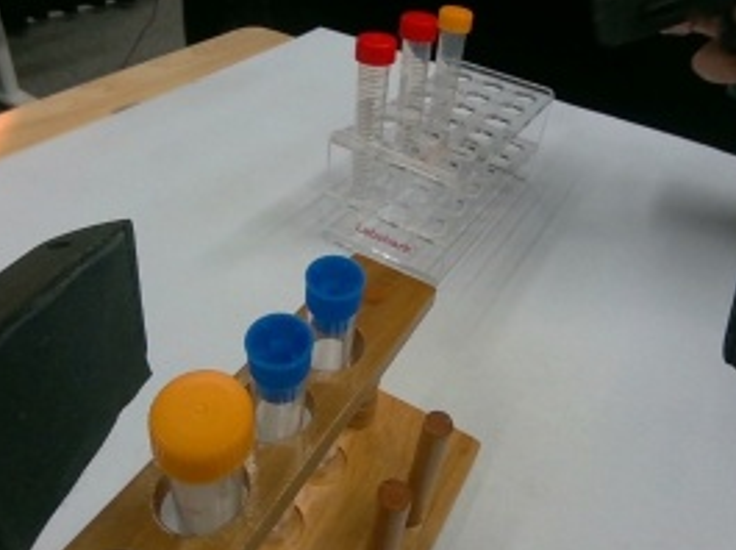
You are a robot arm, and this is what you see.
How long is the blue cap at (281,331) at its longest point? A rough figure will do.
Roughly 2 centimetres
